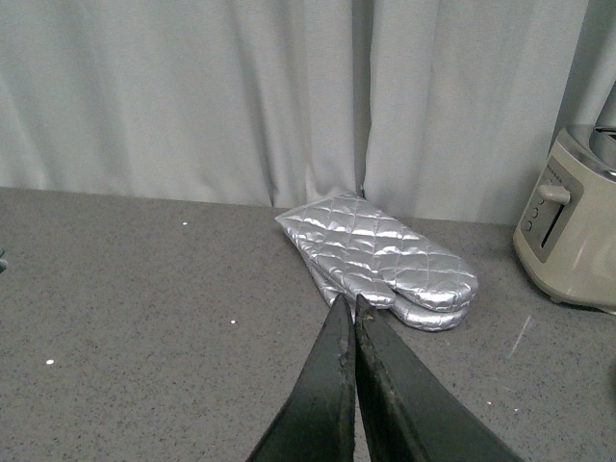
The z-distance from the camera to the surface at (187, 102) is 0.57 m.
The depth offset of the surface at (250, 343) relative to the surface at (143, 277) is -0.08 m.
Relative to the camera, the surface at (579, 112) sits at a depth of 0.52 m.
